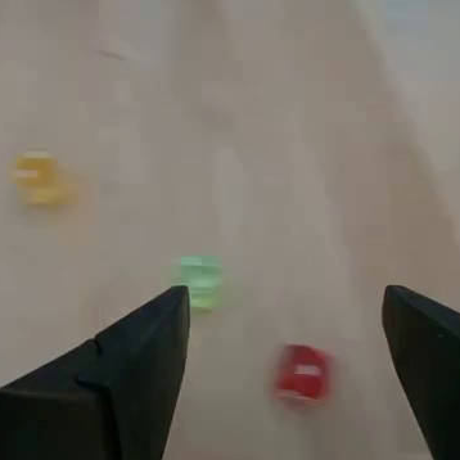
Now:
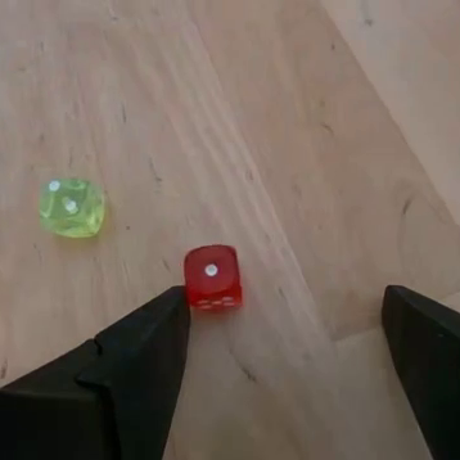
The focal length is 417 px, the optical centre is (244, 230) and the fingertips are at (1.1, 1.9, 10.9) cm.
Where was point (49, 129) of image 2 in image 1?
[179, 198]
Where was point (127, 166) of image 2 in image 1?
[241, 248]
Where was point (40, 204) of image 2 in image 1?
[174, 272]
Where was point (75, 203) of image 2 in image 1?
[201, 278]
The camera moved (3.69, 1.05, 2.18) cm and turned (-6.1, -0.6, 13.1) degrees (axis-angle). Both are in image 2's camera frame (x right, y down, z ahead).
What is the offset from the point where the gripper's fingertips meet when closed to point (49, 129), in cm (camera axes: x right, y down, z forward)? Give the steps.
Same point in image 1: (179, 198)
Lens distortion: small
Corrected for the turn = (179, 198) rotated by (6.1, 0.6, -13.1) degrees = (172, 169)
Parallax in x = 172 - 49 = 123 px
Pixels from centre = 172 - 244 = -72 px
Depth = (focal length * move right - pixels from centre * move ahead) / parallax = (417 * 3.69 - (-72) * 2.18) / 123 = (1538.73 - (-156.96)) / 123 = 1695.69 / 123 = 13.8 cm
Right of the camera = (x - centre x) * depth / focal length = (49 - 244) * 13.8 / 417 = -6.5 cm
Down from the camera = (y - centre y) * depth / focal length = (129 - 230) * 13.8 / 417 = -3.3 cm
From the fingertips = (right, down, depth) - fingertips = (-6.5, -3.3, 13.8) - (1.1, 1.9, 10.9) = (-7.6, -5.2, 2.9) cm
Between the fingers? no
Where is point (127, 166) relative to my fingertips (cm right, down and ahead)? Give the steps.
Same point in image 1: (241, 248)
Lens distortion: small
Corrected for the turn = (241, 248) rotated by (6.1, 0.6, -13.1) degrees = (244, 204)
Parallax in x = 244 - 127 = 117 px
Pixels from centre = 244 - 244 = 0 px
Depth = (focal length * move right - pixels from centre * move ahead) / parallax = (417 * 3.69 - 0 * 2.18) / 117 = (1538.73 - 0) / 117 = 1538.73 / 117 = 13.2 cm
Right of the camera = (x - centre x) * depth / focal length = (127 - 244) * 13.2 / 417 = -3.7 cm
Down from the camera = (y - centre y) * depth / focal length = (166 - 230) * 13.2 / 417 = -2.0 cm
From the fingertips = (right, down, depth) - fingertips = (-3.7, -2.0, 13.2) - (1.1, 1.9, 10.9) = (-4.8, -3.9, 2.3) cm
Between the fingers? no
